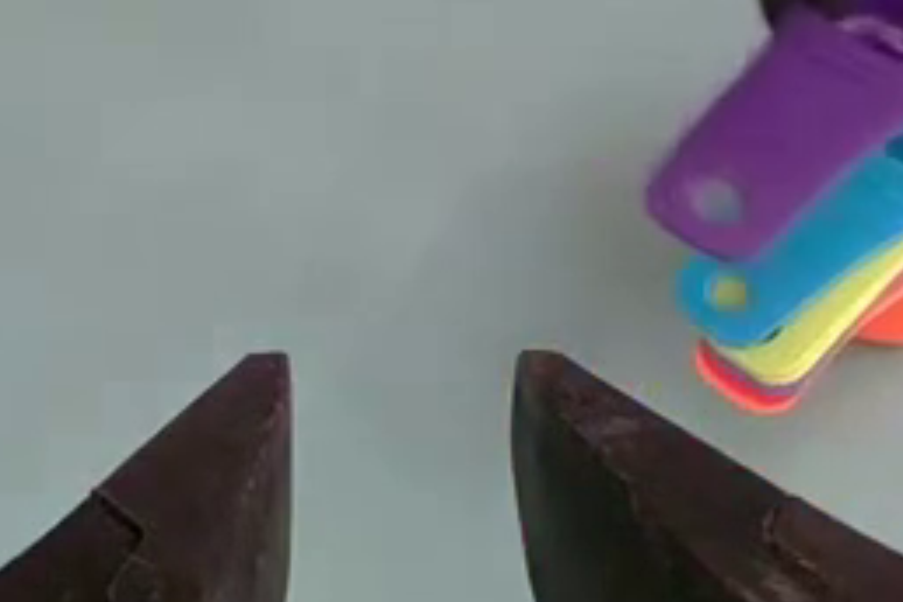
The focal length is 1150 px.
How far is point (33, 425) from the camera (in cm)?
32.3
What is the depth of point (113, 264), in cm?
36.1
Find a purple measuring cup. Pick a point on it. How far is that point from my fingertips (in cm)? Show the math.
Where the fingertips would meet: pixel (428, 420), depth: about 10.9 cm
Purple measuring cup: pixel (852, 75), depth: about 27.5 cm
Forward = object depth - fingertip depth = 27.5 - 10.9 = 16.6 cm
Right of the fingertips: about 11.8 cm
Down from the fingertips: about -5.4 cm
Straight-line distance = sqrt(forward^2 + right^2 + down^2) = sqrt(16.6^2 + 11.8^2 + (-5.4)^2) = 21.1 cm
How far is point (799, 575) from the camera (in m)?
0.065
